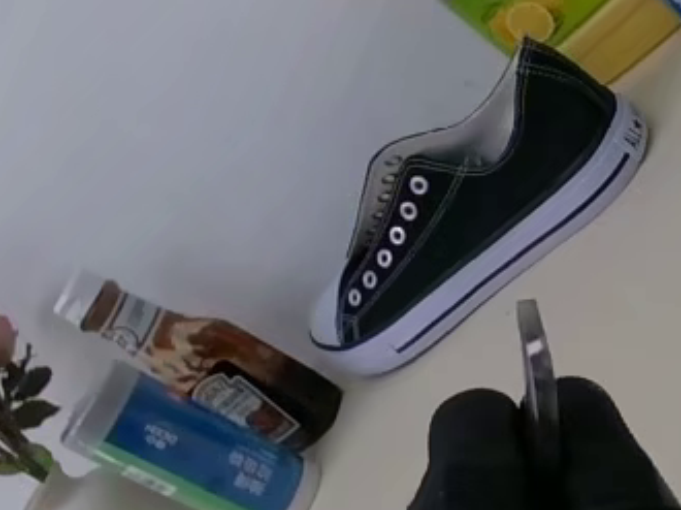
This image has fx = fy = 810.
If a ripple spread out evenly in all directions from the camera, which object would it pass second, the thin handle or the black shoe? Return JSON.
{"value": "the black shoe"}
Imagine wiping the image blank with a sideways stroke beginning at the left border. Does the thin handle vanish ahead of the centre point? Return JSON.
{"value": "no"}
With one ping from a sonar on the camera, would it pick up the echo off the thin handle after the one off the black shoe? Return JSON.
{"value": "no"}
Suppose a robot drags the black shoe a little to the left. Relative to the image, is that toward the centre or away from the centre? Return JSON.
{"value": "toward the centre"}
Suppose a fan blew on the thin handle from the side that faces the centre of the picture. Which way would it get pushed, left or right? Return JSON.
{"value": "right"}
